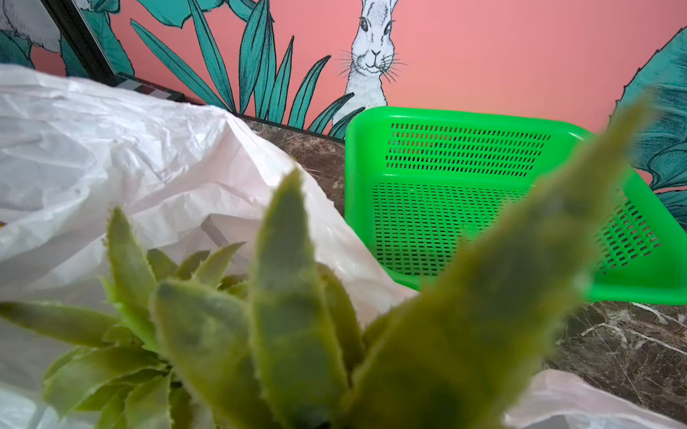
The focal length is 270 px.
From this vantage point, how far off is the spot at pixel x=126, y=357? I need it in cm. Leave out the unit.
10.1

In this image, which is closer: the basket near x=467, y=215 or the spot at pixel x=160, y=30?
basket near x=467, y=215

Tell me if the spot at pixel x=75, y=14 is nearer to the camera than 30 centimetres. (Y/N)
N

Check whether the distance from the camera to the spot at pixel x=283, y=113 exceeds 90 centimetres. (Y/N)
N

What's the z-distance of the spot at pixel x=621, y=320 from the camera? I need it in cm. Leave out the unit.
33.3

What depth does the camera see the spot at pixel x=440, y=101 at? I need it in cm. Leave out the unit.
44.6

I need the actual distance from the spot at pixel x=440, y=101 to the spot at pixel x=621, y=320, not the on-screen one. I need it in cm. Leave out the unit.
37.6

